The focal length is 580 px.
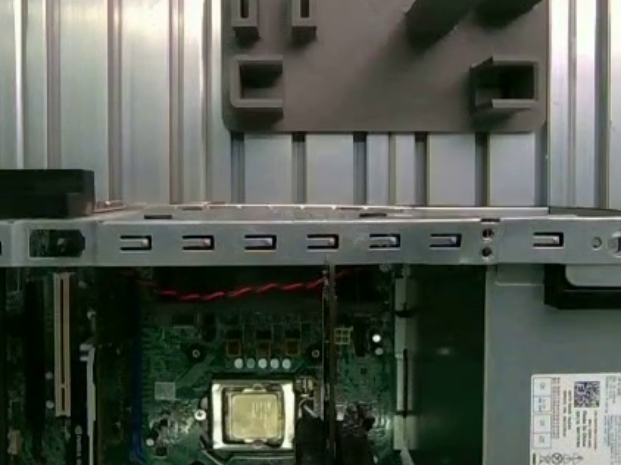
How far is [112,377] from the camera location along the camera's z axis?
0.31 meters

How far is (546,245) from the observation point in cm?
21.3

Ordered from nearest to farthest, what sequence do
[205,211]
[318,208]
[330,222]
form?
[330,222], [205,211], [318,208]

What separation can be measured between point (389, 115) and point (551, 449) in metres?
0.22

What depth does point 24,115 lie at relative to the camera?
365 millimetres

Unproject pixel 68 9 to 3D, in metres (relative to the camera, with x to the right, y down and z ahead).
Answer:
(-0.155, -0.143, 0.362)

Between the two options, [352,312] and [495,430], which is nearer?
[495,430]

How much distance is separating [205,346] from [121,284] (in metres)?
0.07

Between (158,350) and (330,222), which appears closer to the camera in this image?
(330,222)

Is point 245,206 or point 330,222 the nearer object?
point 330,222

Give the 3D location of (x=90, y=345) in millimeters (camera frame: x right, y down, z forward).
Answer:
(-113, 58, 298)

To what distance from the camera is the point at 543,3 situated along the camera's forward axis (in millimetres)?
370

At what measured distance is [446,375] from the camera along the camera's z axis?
0.29m

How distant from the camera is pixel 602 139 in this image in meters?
0.38

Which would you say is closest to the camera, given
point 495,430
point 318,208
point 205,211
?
point 495,430

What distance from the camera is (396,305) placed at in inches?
14.81

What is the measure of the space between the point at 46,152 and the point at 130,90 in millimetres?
67

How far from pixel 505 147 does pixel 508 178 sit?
0.02 metres

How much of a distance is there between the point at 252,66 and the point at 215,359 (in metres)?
0.18

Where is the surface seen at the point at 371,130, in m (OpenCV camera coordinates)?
(0.039, -0.065, 0.371)

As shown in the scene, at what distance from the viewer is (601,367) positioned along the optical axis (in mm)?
230

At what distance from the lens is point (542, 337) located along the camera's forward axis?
228mm

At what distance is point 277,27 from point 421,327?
0.21 metres
